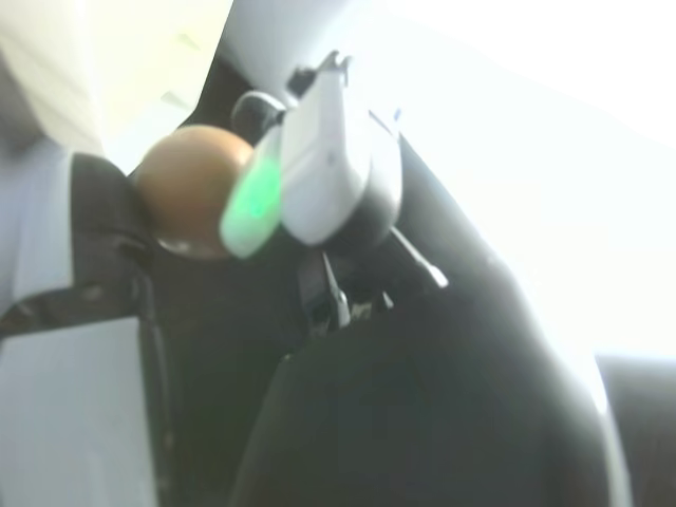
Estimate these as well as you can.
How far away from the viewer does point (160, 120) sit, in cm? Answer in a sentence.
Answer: The depth of point (160, 120) is 38.9 cm.
